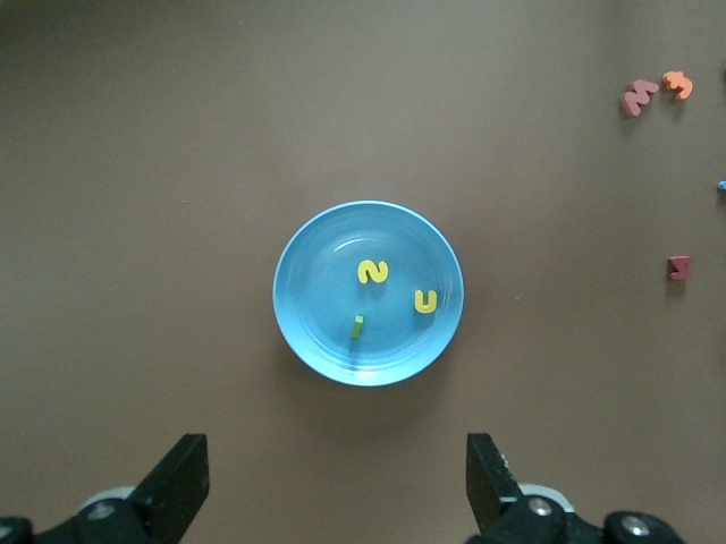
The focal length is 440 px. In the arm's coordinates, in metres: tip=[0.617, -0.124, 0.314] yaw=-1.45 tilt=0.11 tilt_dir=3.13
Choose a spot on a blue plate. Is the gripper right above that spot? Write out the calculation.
Blue plate: at (321, 294)
Going straight down, the gripper lands at: (360, 278)
Gap right in the image ≈ -0.042 m
Gap up in the image ≈ -0.017 m
Image right, in the arm's axes = (cos(yaw), sin(yaw)) = (cos(-1.45), sin(-1.45)) = (0.121, -0.993)
Image up, in the arm's axes = (-sin(yaw), cos(yaw)) = (0.993, 0.121)
Move = gap right × image right + gap up × image up = -0.042 × (0.121, -0.993) + (-0.017) × (0.993, 0.121) = (-0.022, 0.040) m
Target = tip + move = (0.617, -0.124) + (-0.022, 0.040) = (0.595, -0.084) m
Distance to move = √((-0.022)² + 0.040²) = 0.046 m
Lined up (within 0.02 m)? 0.046 ≥ 0.02, so no
